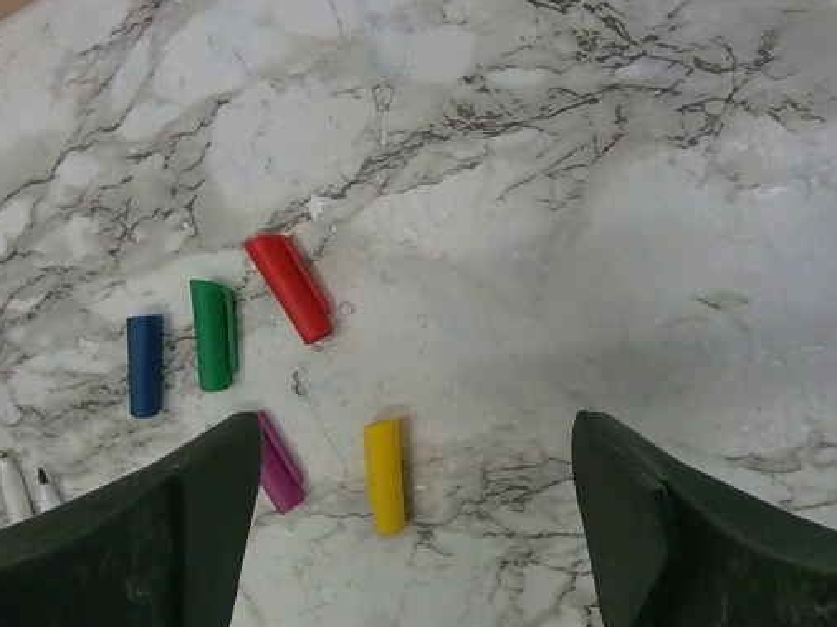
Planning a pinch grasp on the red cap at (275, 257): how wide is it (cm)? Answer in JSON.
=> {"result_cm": 1.4}
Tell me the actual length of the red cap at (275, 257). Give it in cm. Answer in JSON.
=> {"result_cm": 4.1}
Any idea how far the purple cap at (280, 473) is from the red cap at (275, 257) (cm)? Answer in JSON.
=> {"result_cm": 8.1}
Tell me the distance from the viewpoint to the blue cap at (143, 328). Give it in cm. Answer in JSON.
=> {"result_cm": 24.7}
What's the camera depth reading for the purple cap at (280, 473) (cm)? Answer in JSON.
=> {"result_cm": 24.3}
